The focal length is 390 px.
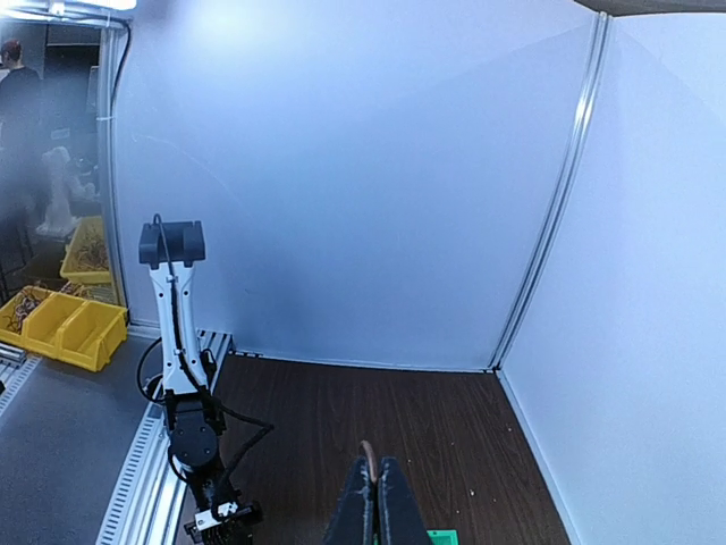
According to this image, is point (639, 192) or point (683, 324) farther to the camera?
point (639, 192)

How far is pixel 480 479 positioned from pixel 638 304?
1.472 ft

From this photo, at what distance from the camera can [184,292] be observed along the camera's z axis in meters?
0.462

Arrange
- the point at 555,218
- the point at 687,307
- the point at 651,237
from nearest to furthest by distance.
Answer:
the point at 687,307 < the point at 651,237 < the point at 555,218

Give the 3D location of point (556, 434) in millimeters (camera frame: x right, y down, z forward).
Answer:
(412, 360, 723)

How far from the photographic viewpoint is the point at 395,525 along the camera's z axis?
0.062 metres

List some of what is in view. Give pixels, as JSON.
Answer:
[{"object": "thin brown cable", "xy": [369, 452]}]

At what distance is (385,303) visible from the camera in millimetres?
912

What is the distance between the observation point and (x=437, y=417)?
2.661 ft

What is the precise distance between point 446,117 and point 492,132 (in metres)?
0.107

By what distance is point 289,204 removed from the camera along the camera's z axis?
77.9 centimetres

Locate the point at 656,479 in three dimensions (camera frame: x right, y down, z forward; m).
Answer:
(0.458, 0.334, 0.429)

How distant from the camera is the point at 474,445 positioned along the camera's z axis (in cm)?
74.8

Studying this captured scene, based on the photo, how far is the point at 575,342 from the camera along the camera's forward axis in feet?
2.369

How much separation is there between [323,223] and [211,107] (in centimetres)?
33.6

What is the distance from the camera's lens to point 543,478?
2.225 ft

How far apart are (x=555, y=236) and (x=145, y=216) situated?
942 millimetres

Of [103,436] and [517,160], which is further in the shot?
[517,160]
